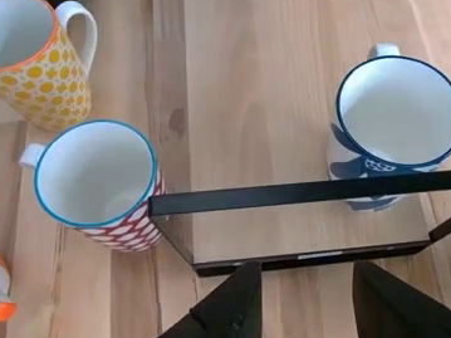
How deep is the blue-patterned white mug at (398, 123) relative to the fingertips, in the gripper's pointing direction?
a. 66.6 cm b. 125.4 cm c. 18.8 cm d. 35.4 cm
c
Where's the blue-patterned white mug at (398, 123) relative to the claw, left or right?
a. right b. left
a
